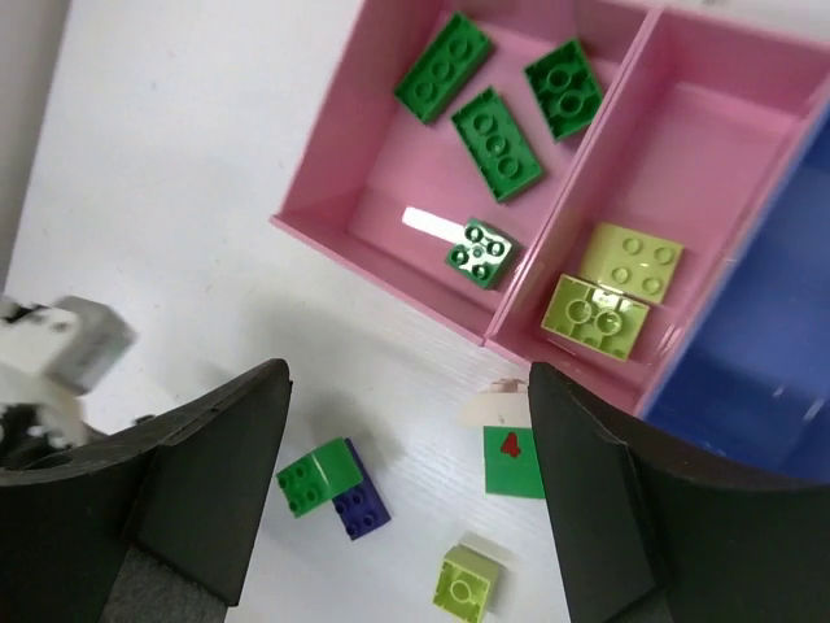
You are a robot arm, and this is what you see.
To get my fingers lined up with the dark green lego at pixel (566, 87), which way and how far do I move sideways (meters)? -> 0.080 meters right
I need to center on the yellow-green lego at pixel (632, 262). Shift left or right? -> right
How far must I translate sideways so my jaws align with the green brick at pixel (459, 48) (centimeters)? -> 2.5 centimeters right
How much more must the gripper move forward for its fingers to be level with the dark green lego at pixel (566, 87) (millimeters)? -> 187 millimeters
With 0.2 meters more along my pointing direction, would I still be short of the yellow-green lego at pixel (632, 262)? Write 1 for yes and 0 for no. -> 0
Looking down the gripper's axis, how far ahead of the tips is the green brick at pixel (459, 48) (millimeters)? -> 246 millimeters
